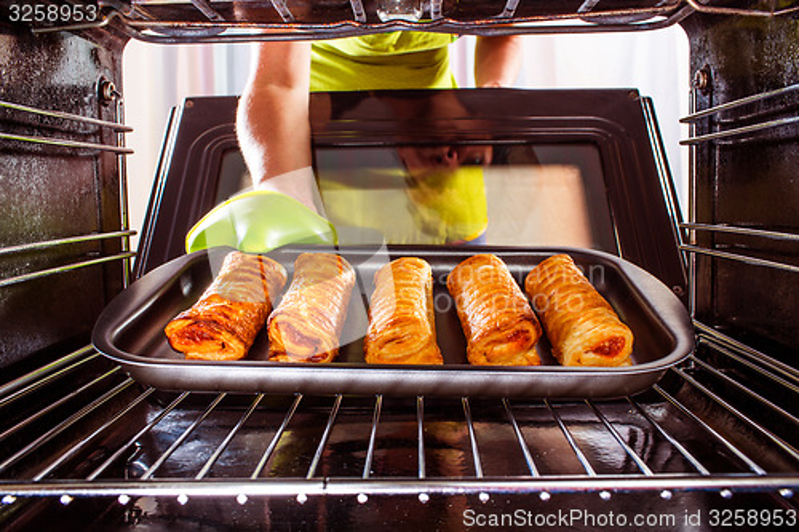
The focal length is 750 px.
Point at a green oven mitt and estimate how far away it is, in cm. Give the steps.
Location: (259, 224)
Endpoints: (189, 230), (329, 222)
Span in the image = √((329 − 189)² + (230 − 222)²) = 140 px
Real span ≈ 11.3 cm
Distance = focal length × real span ÷ span in the image = 750 × 11.3 ÷ 140 = 60.5 cm
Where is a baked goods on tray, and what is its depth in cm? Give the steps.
Location: (229, 309)
Endpoints: (186, 357), (274, 261)
Span in the image = √((274 − 186)² + (357 − 261)²) = 130 px
Real span ≈ 9.4 cm
Distance = focal length × real span ÷ span in the image = 750 × 9.4 ÷ 130 = 54.2 cm
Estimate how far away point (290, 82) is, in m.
0.719
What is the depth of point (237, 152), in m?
0.691
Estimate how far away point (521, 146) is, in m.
0.673
